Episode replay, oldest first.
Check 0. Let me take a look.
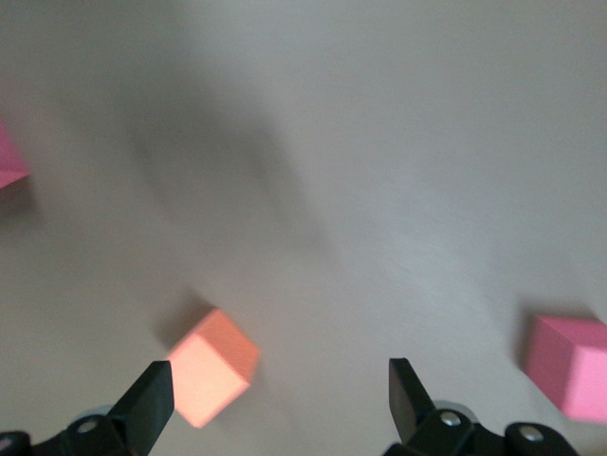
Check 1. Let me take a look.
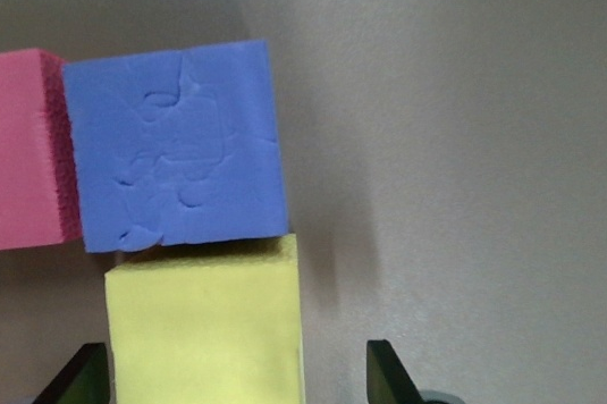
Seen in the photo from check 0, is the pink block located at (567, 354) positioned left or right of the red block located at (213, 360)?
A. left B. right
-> B.
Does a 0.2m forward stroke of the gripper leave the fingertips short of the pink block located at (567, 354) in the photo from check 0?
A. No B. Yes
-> A.
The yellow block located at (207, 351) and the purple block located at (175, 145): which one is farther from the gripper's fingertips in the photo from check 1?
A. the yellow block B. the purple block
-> B.
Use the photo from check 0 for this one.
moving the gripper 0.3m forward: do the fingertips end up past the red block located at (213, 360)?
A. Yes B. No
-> A.
